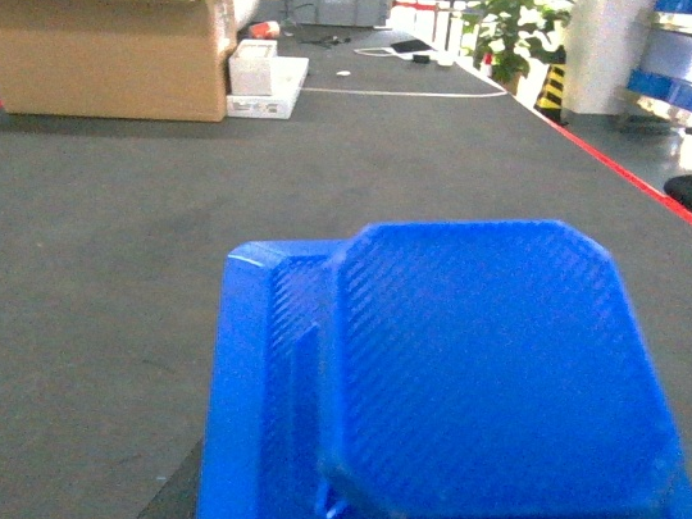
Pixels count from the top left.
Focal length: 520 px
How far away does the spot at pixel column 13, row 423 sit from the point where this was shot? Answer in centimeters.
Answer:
roughly 39.5 centimeters
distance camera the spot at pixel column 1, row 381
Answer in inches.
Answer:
roughly 17.1 inches
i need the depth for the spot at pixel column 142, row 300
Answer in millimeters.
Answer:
roughly 547 millimeters
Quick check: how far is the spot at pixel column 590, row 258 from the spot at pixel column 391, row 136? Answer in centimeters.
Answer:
roughly 107.0 centimeters
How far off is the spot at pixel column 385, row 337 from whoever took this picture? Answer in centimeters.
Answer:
roughly 7.0 centimeters
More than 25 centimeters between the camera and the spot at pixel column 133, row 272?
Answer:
yes
